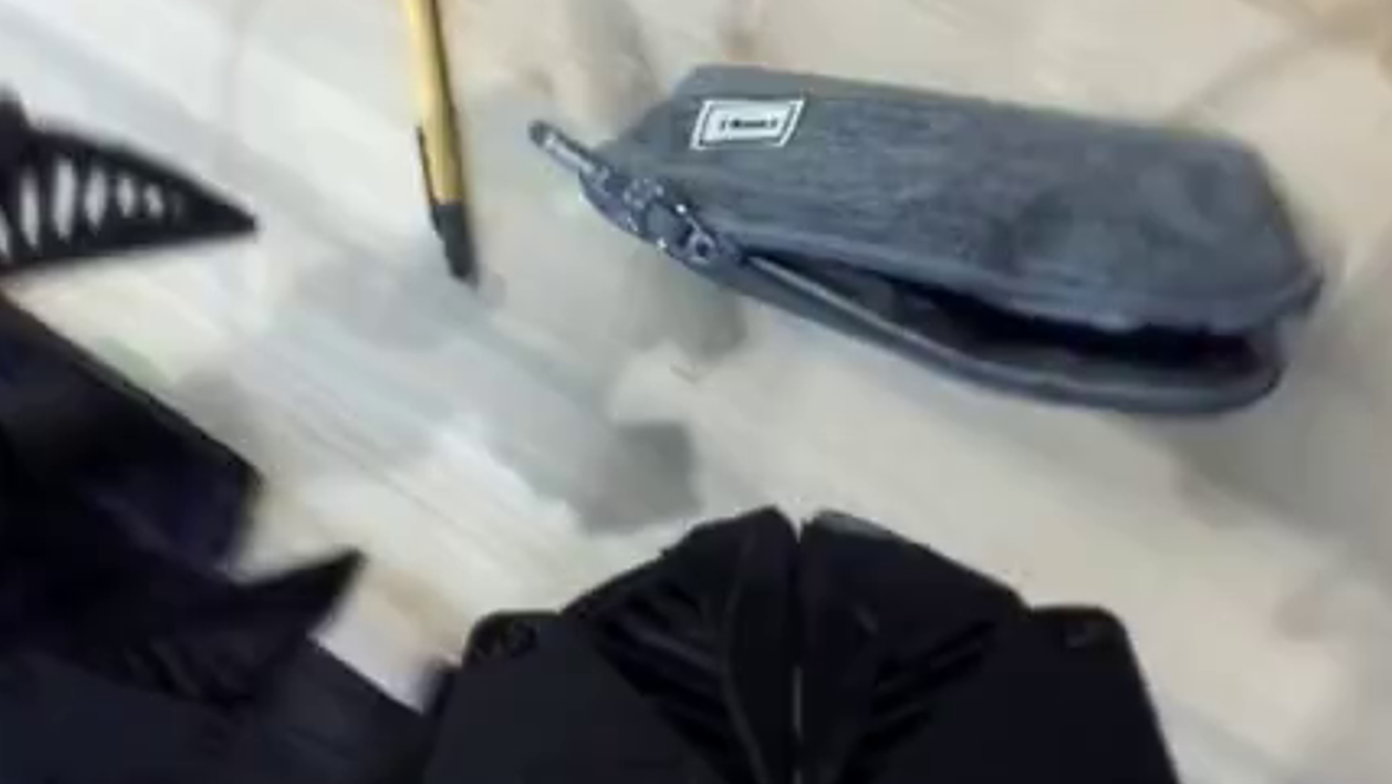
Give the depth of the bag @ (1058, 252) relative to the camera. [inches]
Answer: Relative to the camera, the bag @ (1058, 252) sits at a depth of 13.4 inches.
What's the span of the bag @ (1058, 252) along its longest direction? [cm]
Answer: The overall length of the bag @ (1058, 252) works out to 22.6 centimeters.
